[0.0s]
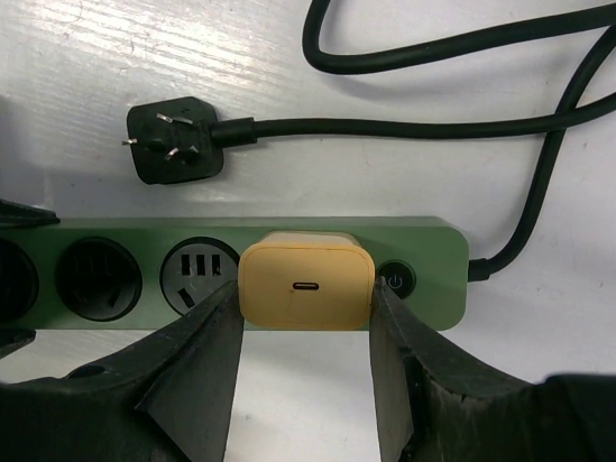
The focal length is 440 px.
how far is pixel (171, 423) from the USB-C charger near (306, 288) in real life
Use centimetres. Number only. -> 6.8
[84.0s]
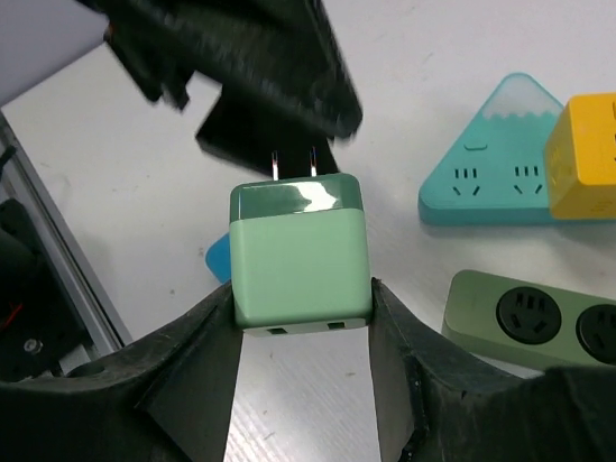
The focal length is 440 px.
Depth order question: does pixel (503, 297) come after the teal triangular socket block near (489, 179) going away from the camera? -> No
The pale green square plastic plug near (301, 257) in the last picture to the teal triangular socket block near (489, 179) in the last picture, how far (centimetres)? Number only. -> 23.4
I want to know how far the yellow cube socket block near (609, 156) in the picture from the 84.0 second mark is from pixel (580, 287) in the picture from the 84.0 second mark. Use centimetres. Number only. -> 9.6
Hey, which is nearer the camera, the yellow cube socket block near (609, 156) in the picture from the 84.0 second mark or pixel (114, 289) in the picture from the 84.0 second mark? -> yellow cube socket block near (609, 156) in the picture from the 84.0 second mark
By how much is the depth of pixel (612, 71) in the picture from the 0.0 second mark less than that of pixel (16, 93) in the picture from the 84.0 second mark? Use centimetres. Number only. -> 39.3
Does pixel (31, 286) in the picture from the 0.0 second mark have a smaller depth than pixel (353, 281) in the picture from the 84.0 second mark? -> No
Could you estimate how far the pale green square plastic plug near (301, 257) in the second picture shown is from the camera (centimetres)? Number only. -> 12.8
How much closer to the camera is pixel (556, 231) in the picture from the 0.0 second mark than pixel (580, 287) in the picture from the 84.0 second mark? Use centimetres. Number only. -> 8.7
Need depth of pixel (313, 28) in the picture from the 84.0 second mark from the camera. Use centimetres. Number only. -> 13.4
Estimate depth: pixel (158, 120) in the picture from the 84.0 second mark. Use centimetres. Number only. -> 48.7
